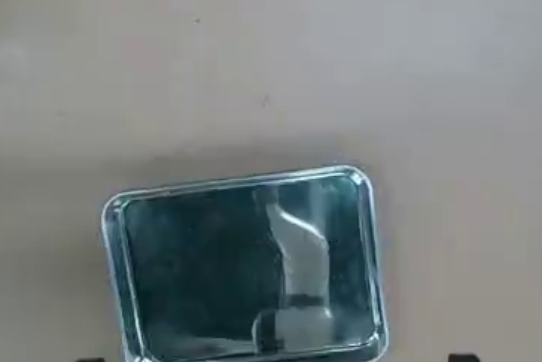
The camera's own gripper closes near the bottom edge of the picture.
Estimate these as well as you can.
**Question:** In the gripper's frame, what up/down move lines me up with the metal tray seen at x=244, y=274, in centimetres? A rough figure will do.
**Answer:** 11 cm down.

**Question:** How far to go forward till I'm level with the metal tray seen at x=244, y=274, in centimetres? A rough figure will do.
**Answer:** 42 cm.

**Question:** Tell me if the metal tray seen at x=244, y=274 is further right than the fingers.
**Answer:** No.

